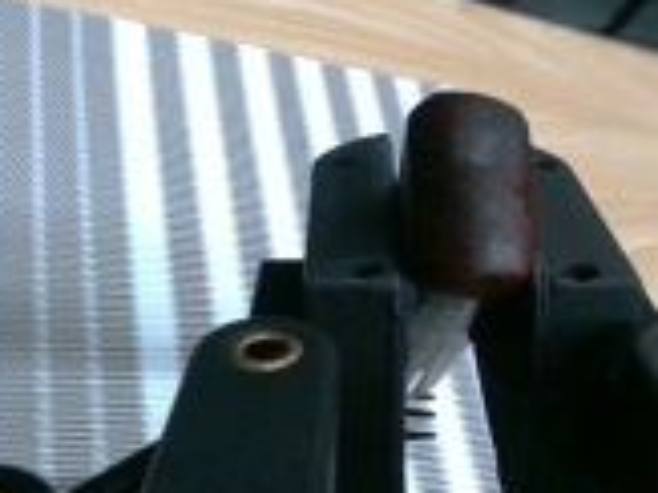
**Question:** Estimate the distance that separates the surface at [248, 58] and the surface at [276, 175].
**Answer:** 4.9cm

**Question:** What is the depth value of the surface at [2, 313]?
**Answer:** 22.0cm

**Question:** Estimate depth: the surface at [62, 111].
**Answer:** 25.7cm

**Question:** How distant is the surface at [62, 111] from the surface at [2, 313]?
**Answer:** 6.7cm

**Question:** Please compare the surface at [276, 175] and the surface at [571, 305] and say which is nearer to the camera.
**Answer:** the surface at [571, 305]

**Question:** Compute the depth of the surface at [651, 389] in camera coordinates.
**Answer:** 7.0cm

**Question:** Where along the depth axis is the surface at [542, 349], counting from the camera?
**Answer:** 7.9cm

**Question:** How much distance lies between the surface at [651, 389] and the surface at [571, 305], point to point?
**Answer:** 1.1cm

